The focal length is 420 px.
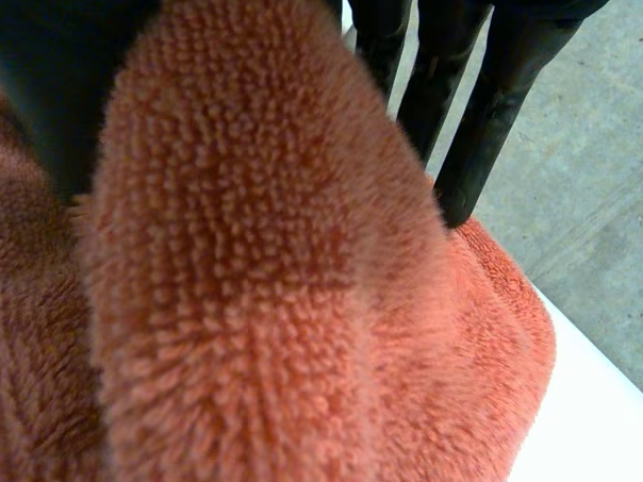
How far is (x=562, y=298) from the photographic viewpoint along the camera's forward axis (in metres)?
0.578

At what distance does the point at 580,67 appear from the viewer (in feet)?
1.923

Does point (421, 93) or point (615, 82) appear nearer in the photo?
point (421, 93)

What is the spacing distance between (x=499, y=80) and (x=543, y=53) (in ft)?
0.038

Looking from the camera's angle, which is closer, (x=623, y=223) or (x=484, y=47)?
(x=623, y=223)

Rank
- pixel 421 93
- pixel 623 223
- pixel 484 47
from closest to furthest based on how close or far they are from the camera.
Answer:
pixel 421 93, pixel 623 223, pixel 484 47

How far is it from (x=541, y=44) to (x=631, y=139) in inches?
22.64

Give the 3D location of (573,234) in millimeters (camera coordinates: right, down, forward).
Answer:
(344, -9, 577)

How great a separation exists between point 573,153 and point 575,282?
0.585ft

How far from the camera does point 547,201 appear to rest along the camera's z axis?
59.9 cm

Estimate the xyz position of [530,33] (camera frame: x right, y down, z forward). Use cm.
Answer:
(4.8, -4.7, 9.5)

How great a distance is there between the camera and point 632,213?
0.539 metres

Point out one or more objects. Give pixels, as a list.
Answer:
- towel (241, 302)

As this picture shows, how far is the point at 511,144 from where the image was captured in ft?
2.075

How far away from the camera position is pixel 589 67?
58.0 centimetres

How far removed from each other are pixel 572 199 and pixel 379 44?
55.7 cm

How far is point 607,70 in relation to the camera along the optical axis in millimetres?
567

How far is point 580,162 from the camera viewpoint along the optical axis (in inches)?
22.74
